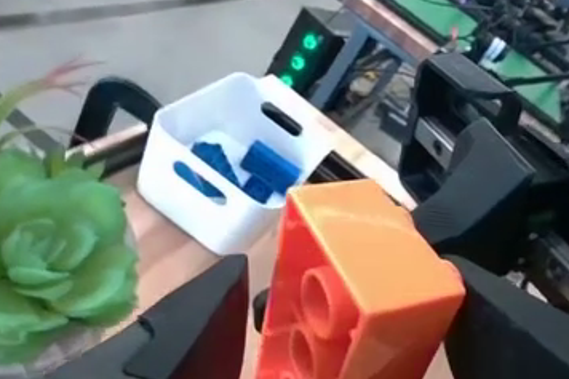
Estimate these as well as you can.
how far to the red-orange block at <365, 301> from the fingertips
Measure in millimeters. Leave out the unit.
26
